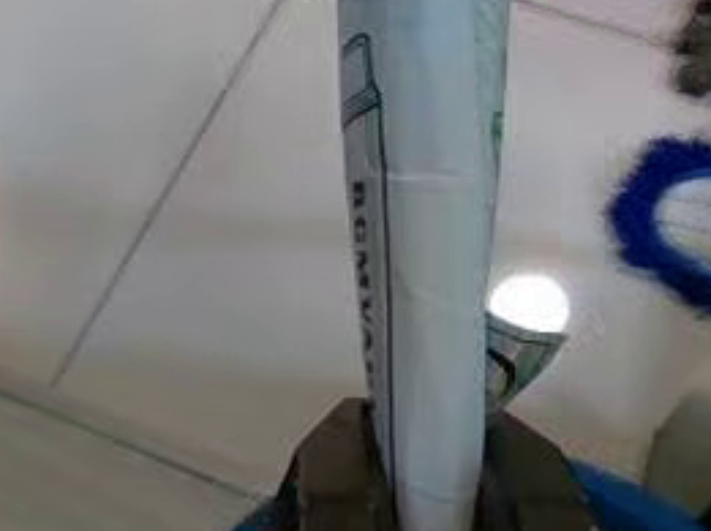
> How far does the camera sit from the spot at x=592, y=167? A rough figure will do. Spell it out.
eight hundred eighty-three millimetres
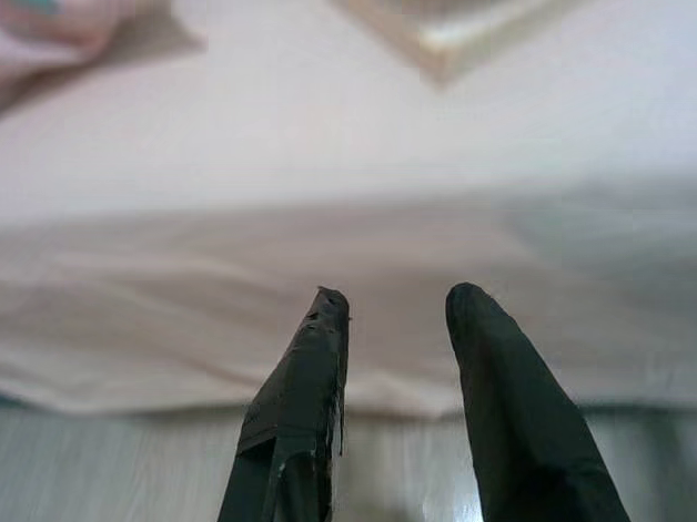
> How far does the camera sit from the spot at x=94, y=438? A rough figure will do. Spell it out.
six hundred one millimetres
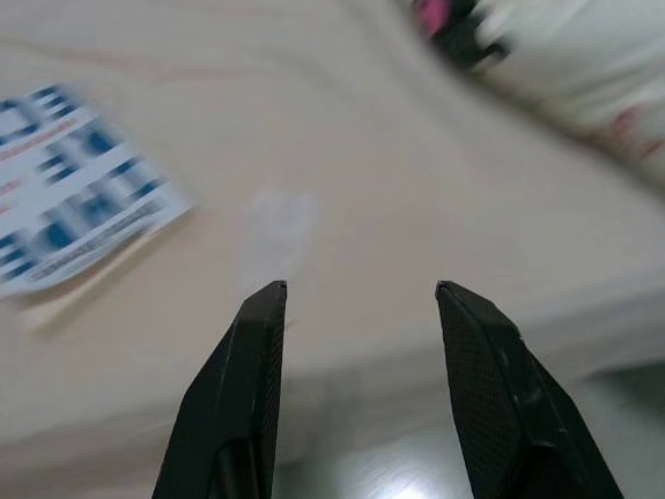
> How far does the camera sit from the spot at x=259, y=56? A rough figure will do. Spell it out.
four hundred forty-four millimetres
